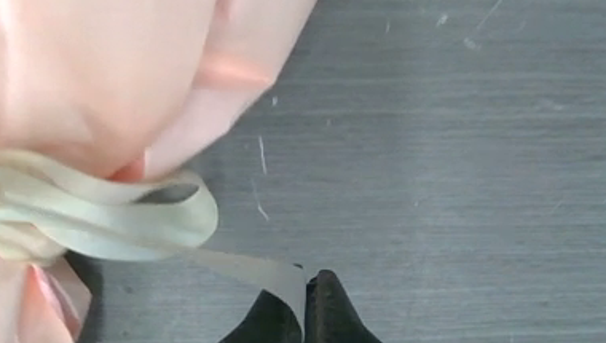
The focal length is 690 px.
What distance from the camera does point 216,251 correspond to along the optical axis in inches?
12.37

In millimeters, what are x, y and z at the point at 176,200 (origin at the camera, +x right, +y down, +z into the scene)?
(-53, 12, 292)

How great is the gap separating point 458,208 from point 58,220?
0.18 m

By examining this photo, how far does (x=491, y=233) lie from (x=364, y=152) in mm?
73

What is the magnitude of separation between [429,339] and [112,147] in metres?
0.17

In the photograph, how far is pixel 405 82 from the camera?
32.0 cm

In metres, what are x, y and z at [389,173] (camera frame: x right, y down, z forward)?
(0.041, 0.001, 0.321)

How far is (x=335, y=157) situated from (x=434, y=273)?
7.3 cm

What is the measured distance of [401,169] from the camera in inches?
12.66

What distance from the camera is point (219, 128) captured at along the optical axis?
290mm

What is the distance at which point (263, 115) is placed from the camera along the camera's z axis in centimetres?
31.6

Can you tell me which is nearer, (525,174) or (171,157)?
(171,157)

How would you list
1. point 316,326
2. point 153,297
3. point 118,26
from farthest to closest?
point 153,297 > point 118,26 > point 316,326

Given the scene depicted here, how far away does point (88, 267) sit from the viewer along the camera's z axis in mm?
312

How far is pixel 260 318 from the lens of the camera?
111mm

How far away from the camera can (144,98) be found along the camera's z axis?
10.46 inches

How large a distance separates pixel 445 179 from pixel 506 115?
0.04 m

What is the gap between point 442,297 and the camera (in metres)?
0.33

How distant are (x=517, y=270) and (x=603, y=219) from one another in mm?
49

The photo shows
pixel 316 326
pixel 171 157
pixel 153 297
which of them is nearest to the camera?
pixel 316 326

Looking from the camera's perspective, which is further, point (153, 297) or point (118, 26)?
point (153, 297)

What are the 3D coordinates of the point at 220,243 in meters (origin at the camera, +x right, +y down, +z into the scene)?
(-0.037, 0.033, 0.316)

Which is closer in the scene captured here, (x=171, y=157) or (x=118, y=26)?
(x=118, y=26)
